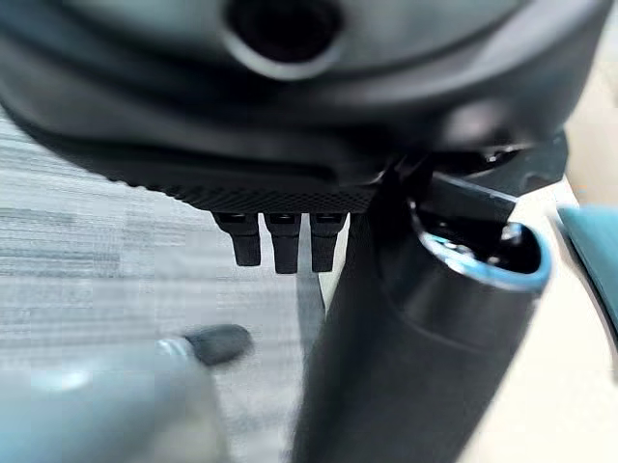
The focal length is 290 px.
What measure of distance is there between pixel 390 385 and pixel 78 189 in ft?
2.35

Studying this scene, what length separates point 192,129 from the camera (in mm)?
61

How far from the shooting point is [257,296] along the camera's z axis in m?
0.62

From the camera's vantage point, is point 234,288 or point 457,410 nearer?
point 457,410

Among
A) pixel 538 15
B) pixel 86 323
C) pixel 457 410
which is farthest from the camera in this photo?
pixel 86 323

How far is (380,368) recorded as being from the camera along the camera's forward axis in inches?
2.91

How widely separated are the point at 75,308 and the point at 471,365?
2.132 feet

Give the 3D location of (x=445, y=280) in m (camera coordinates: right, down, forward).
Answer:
(0.026, 0.008, 0.062)

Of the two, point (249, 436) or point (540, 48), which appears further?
point (249, 436)

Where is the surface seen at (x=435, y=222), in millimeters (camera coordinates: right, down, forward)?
(29, -5, 74)

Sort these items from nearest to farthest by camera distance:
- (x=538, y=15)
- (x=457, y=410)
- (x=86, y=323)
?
(x=538, y=15) < (x=457, y=410) < (x=86, y=323)

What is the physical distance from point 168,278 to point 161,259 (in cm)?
4.0

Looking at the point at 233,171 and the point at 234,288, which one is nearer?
the point at 233,171

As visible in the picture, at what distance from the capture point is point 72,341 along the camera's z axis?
493 mm

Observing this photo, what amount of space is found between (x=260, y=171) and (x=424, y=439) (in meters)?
0.08

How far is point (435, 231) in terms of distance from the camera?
7.3 cm

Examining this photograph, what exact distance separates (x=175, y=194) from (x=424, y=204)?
0.07 metres

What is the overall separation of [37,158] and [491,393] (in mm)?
801

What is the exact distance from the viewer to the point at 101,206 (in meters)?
0.58

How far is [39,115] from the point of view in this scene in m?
0.06

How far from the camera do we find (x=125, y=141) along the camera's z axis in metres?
0.06

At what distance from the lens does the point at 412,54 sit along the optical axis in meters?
0.06

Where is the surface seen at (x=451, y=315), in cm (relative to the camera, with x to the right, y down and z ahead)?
(2.8, 1.6, 6.4)
